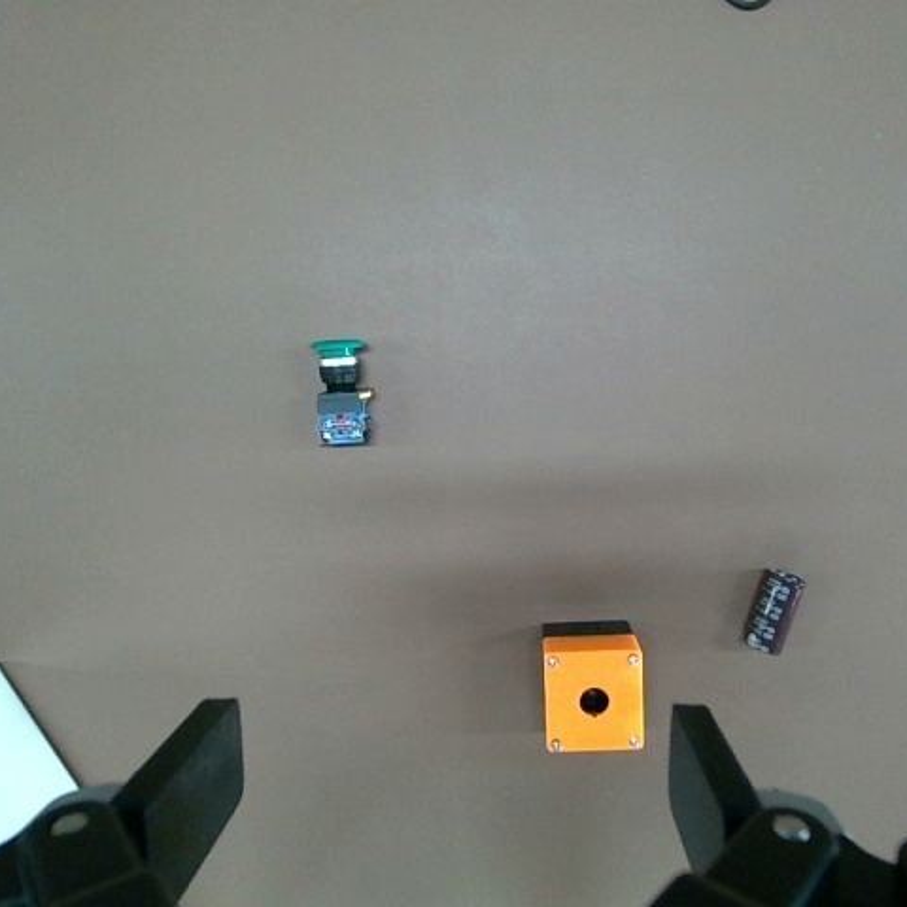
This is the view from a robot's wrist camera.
From the fingertips, how far forward (along the gripper axis) is the orange box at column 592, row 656?
Answer: 36.0 cm.
Does the orange box appear on the right-hand side relative to the gripper? Answer yes or no.
Answer: Yes.
